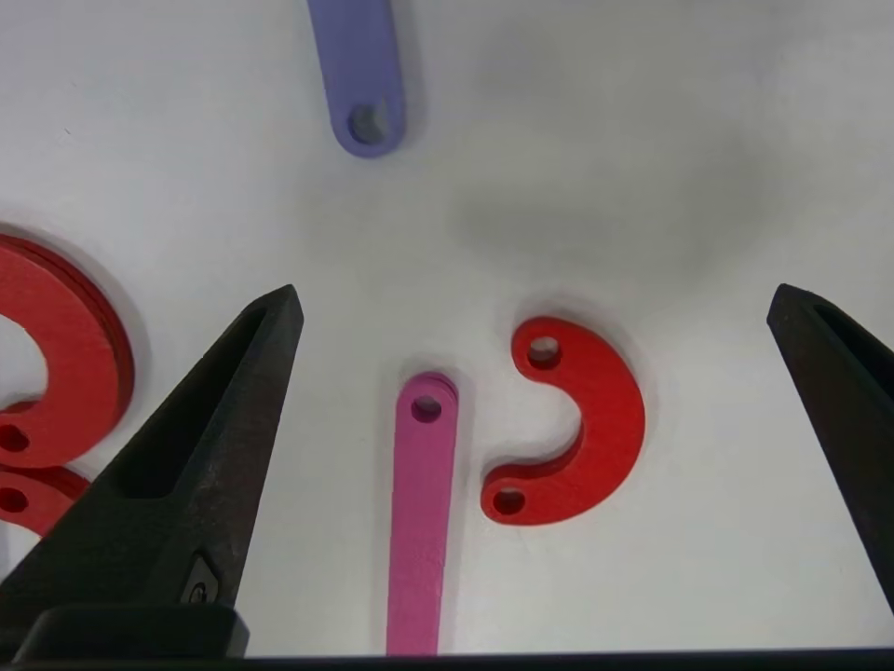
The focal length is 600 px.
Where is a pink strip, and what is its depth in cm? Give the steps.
Location: (428, 403)
Endpoints: (392, 513), (448, 515)
Apparent span = sqrt((448 - 392)^2 + (515 - 513)^2) = 56 px
Actual span ≈ 1.8 cm
Distance = focal length * actual span / apparent span = 600 * 1.8 / 56 = 19.3 cm
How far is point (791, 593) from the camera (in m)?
0.21
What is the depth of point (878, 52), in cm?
14.8
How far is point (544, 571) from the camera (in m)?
0.20
